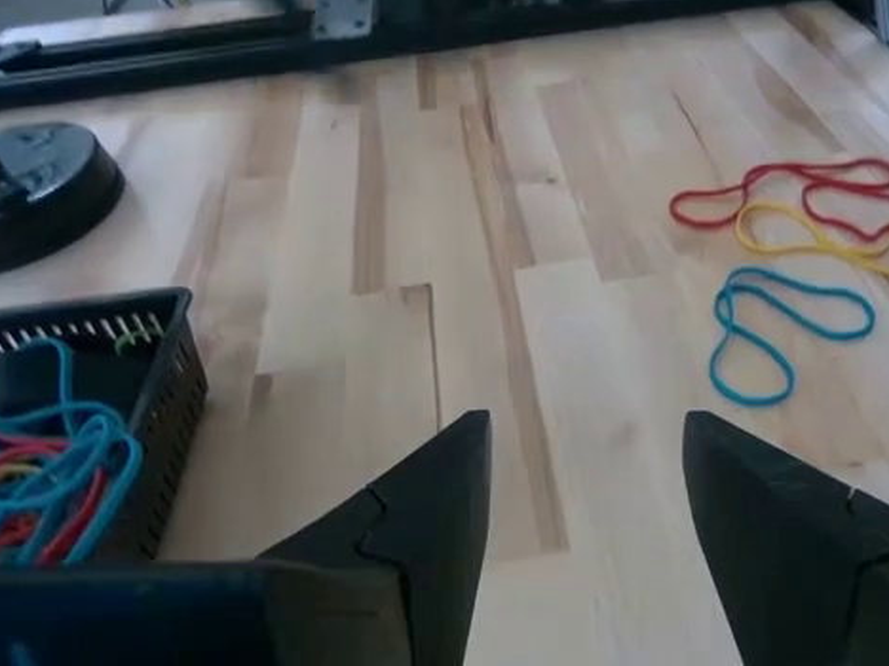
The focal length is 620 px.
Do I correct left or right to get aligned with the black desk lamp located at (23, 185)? left
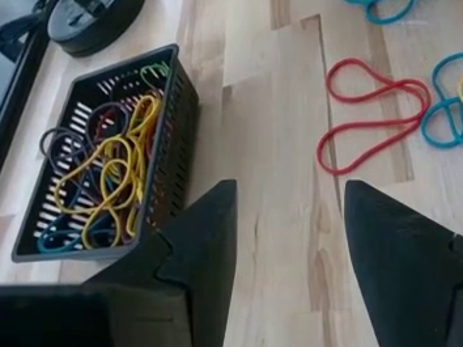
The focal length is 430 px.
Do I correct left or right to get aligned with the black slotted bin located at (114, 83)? left
